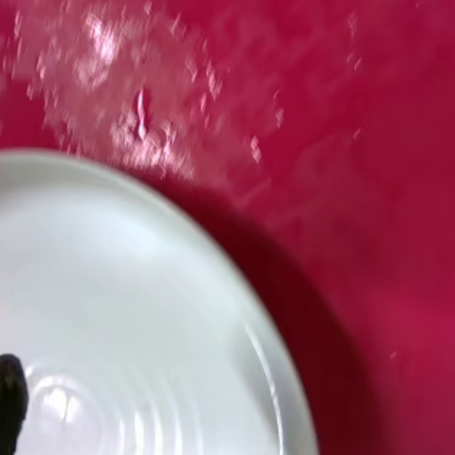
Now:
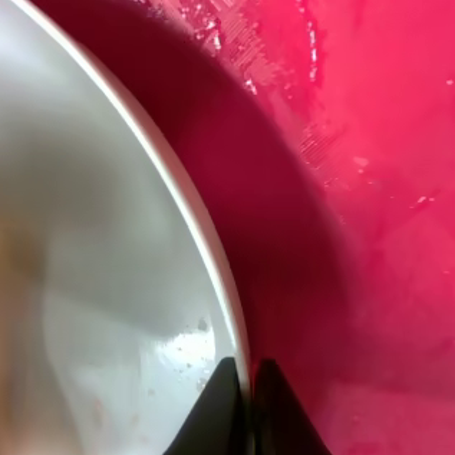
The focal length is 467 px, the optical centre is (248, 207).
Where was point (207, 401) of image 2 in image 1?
on the gripper
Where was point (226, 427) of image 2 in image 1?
on the gripper
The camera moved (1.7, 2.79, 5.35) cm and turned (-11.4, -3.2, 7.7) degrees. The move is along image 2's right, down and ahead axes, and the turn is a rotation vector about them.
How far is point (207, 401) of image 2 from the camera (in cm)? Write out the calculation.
Same point in image 1: it moves with the camera, so can't triangulate
Depth by eye ≈ 7.2 cm
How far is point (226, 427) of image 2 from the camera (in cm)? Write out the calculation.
Same point in image 1: it moves with the camera, so can't triangulate
Depth by eye ≈ 6.5 cm
